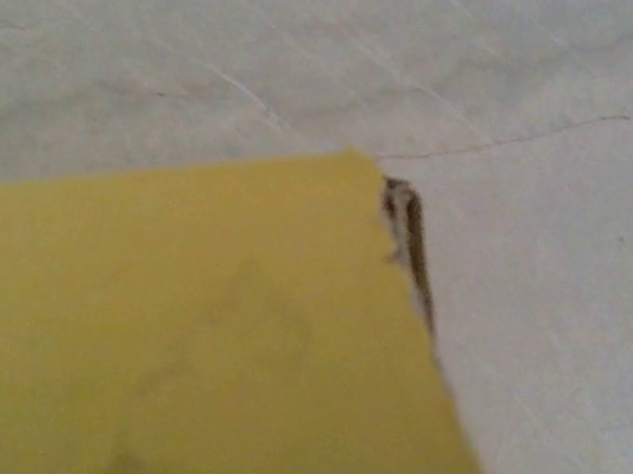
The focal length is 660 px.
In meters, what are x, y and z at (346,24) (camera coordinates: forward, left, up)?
(0.137, -0.006, 0.044)

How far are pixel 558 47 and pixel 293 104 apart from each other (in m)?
0.06

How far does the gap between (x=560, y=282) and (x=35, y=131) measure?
115 millimetres

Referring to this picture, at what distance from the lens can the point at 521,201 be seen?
0.472 feet

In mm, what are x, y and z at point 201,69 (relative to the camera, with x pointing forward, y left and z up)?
(135, 23, 33)

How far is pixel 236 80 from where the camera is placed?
13.6 centimetres

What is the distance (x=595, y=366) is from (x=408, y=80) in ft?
0.26

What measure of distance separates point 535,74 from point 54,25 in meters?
0.10

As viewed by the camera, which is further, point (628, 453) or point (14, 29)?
point (628, 453)

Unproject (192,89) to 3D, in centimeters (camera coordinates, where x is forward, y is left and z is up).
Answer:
(13.5, 2.5, 3.0)

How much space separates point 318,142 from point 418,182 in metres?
0.02

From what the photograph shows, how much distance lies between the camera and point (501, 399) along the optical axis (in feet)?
0.48

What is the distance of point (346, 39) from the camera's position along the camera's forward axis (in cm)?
13.8

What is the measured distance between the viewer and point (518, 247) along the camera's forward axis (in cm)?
14.5

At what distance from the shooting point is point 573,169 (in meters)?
0.14

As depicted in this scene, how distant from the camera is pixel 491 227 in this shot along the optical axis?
0.14 metres

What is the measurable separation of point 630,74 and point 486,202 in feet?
0.14

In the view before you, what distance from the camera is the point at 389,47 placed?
0.455 feet

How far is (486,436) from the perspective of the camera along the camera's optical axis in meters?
0.15
